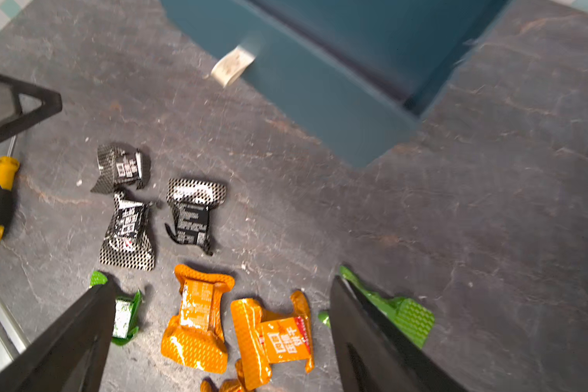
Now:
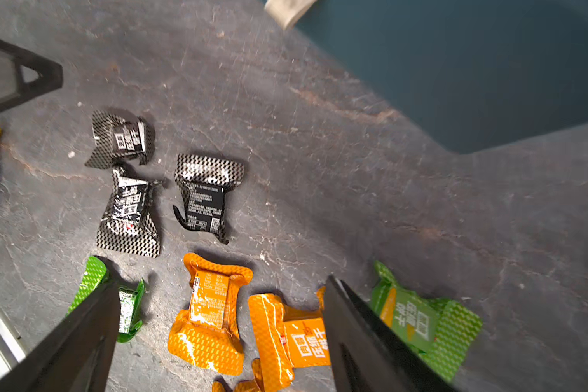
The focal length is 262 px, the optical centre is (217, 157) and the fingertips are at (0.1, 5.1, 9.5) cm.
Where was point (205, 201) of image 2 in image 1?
[192, 219]
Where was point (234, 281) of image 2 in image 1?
[219, 288]
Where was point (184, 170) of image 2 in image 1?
[175, 192]
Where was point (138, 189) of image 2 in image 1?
[136, 210]
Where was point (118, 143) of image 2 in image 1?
[119, 171]
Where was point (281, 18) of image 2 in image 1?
[221, 80]
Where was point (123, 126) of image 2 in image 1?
[123, 156]
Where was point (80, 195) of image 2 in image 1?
[86, 218]
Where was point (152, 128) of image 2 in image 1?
[148, 157]
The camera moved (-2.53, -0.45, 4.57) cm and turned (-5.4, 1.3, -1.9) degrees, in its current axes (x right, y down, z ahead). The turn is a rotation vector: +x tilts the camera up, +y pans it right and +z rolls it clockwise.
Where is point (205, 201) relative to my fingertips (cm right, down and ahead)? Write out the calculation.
Same point in image 1: (192, 219)
Lens distortion: small
Corrected for the turn = (192, 219) rotated by (5.4, -1.3, 1.9) degrees = (185, 193)
Disparity in x = 185 − 205 = -20 px
Pixels from centre = 185 − 217 = -32 px
Depth = (focal length × move right − pixels from centre × move ahead) / disparity = (262 × (-2.53) − (-32) × 4.57) / (-20) = (-662.86 − (-146.24)) / (-20) = -516.62 / (-20) = 25.8 cm
Right of the camera ≈ -1.1 cm
Down from the camera ≈ 4.1 cm
From the fingertips = (right, down, depth) − fingertips = (-1.1, 4.1, 25.8) − (0.1, 5.1, 9.5) = (-1.2, -1.0, 16.3) cm
Between the fingers? no
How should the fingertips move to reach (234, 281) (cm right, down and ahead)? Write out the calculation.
Same point in image 1: (219, 288)
Lens distortion: small
Corrected for the turn = (219, 288) rotated by (5.4, -1.3, 1.9) degrees = (209, 258)
Disparity in x = 209 − 234 = -25 px
Pixels from centre = 209 − 217 = -8 px
Depth = (focal length × move right − pixels from centre × move ahead) / disparity = (262 × (-2.53) − (-8) × 4.57) / (-25) = (-662.86 − (-36.56)) / (-25) = -626.3 / (-25) = 25.1 cm
Right of the camera ≈ 1.7 cm
Down from the camera ≈ 11.1 cm
From the fingertips = (right, down, depth) − fingertips = (1.7, 11.1, 25.1) − (0.1, 5.1, 9.5) = (1.6, 6.0, 15.6) cm
Between the fingers? no
